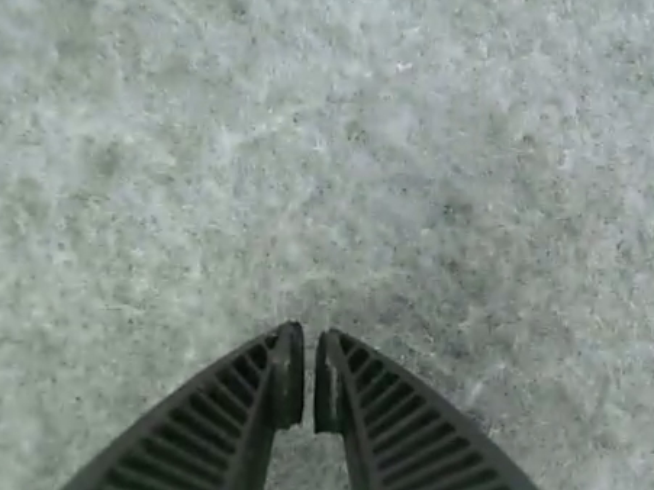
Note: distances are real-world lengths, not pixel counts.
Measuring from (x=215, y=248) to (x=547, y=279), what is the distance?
91 mm

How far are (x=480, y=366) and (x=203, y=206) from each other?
3.15 inches

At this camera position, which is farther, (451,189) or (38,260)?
(451,189)

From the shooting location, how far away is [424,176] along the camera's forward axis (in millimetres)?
172

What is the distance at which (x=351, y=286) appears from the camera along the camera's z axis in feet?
0.525

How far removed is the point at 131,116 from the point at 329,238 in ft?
0.177

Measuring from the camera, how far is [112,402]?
0.139 metres

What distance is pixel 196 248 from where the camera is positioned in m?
0.150

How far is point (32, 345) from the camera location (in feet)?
0.448

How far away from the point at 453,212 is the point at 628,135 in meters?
0.069

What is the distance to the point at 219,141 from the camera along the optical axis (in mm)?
157

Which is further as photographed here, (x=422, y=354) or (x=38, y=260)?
(x=422, y=354)

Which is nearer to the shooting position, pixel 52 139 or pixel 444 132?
pixel 52 139

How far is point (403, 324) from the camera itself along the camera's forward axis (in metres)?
0.162

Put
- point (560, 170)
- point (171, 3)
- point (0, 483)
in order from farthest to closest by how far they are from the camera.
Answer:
point (560, 170), point (171, 3), point (0, 483)

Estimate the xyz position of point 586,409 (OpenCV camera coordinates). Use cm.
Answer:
(7.0, 4.4, 17.4)

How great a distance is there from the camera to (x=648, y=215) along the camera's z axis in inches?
7.62

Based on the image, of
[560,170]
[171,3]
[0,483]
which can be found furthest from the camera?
[560,170]

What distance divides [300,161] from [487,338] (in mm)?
66

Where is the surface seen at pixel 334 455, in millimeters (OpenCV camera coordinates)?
(2, 48, 151)

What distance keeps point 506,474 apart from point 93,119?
114 mm

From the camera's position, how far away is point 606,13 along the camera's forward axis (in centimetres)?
20.5

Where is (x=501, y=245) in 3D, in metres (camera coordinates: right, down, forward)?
(0.047, 0.000, 0.175)
